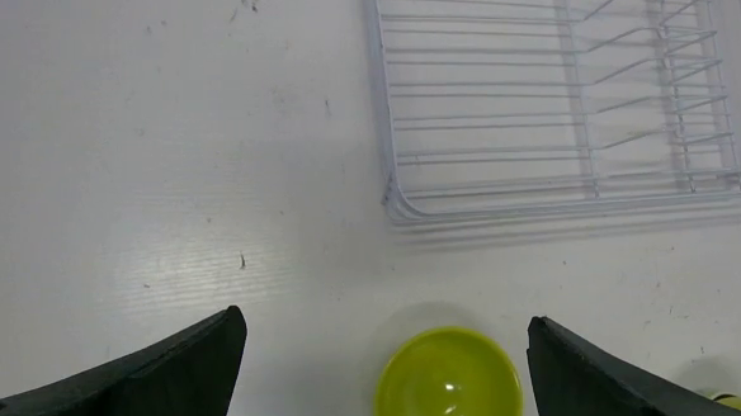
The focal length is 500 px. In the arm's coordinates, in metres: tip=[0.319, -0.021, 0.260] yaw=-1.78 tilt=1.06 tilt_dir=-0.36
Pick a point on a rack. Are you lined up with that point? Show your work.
Rack: at (548, 85)
Where the gripper would land if lowered vertically: (314, 334)
Error right in the image: about 0.208 m
Error up in the image: about 0.235 m
Image right, in the arm's axes = (cos(yaw), sin(yaw)) = (cos(-1.78), sin(-1.78)) = (-0.208, -0.978)
Image up, in the arm's axes = (-sin(yaw), cos(yaw)) = (0.978, -0.208)
Move = error right * image right + error up * image up = 0.208 * (-0.208, -0.978) + 0.235 * (0.978, -0.208) = (0.187, -0.252) m
Target = tip + move = (0.319, -0.021) + (0.187, -0.252) = (0.506, -0.273) m
Distance to move = sqrt(0.187^2 + (-0.252)^2) = 0.314 m
Lined up (within 0.02 m)? 0.314 >= 0.02, so no
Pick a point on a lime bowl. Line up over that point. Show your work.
Lime bowl: at (449, 390)
Where the gripper would land if lowered vertically: (314, 334)
Error right in the image: about 0.106 m
Error up in the image: about -0.042 m
Image right, in the arm's axes = (cos(yaw), sin(yaw)) = (cos(-1.78), sin(-1.78)) = (-0.208, -0.978)
Image up, in the arm's axes = (-sin(yaw), cos(yaw)) = (0.978, -0.208)
Move = error right * image right + error up * image up = 0.106 * (-0.208, -0.978) + (-0.042) * (0.978, -0.208) = (-0.063, -0.095) m
Target = tip + move = (0.319, -0.021) + (-0.063, -0.095) = (0.256, -0.116) m
Distance to move = sqrt((-0.063)^2 + (-0.095)^2) = 0.114 m
Already lined up (within 0.02 m)? 0.114 >= 0.02, so no
